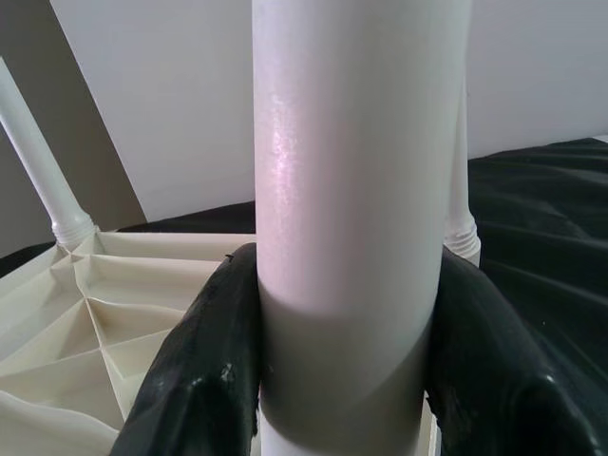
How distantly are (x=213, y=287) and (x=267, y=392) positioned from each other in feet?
0.082

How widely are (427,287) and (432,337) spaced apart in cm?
1.1

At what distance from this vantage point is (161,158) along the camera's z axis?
1.845 feet

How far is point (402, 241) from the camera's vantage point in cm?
6.2

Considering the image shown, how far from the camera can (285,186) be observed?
2.51 inches

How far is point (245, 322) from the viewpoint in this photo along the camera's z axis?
6.4cm

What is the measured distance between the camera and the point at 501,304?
64 mm

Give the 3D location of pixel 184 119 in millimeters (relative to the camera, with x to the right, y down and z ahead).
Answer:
(-166, -149, 535)

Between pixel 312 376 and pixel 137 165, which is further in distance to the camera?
pixel 137 165

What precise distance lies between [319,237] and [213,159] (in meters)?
0.516

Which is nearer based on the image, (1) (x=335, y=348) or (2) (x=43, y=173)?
(1) (x=335, y=348)

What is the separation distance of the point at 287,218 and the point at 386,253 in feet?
0.056

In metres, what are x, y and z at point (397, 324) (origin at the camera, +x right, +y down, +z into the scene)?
(0.016, 0.017, 0.064)

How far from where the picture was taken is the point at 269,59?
0.063 meters

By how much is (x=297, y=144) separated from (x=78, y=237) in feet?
1.615

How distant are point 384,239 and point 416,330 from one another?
0.018 m

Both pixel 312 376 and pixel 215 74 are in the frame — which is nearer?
pixel 312 376

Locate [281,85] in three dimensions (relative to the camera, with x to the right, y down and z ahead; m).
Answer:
(-0.004, -0.022, 0.062)

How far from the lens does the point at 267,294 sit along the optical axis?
7.1cm

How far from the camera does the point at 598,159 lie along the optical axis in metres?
0.482

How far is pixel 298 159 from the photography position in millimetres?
62
